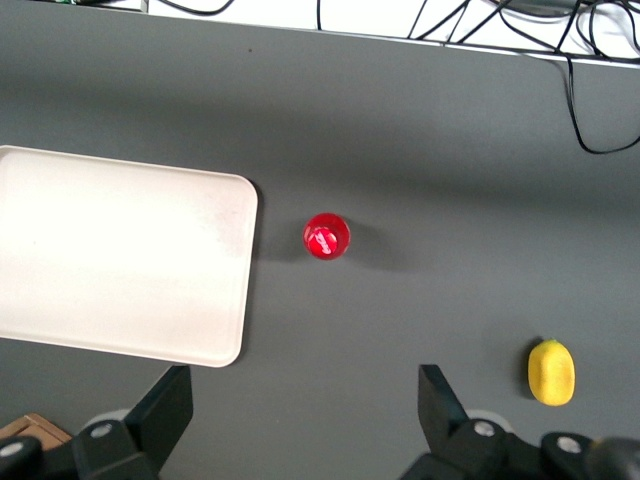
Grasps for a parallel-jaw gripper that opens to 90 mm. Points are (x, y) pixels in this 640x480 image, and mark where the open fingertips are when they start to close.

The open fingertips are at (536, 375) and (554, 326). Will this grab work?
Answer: No

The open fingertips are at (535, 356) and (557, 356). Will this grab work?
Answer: No

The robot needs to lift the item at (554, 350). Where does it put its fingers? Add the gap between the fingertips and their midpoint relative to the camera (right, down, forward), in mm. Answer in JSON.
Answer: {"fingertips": [[527, 397], [565, 343]], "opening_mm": 89, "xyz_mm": [301, 176, 518]}

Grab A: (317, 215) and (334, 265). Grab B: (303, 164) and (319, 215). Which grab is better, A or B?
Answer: A

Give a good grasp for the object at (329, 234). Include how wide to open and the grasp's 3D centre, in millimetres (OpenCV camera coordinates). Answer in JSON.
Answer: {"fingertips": [[293, 236], [349, 240]], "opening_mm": 54, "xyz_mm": [-3, -2, 376]}

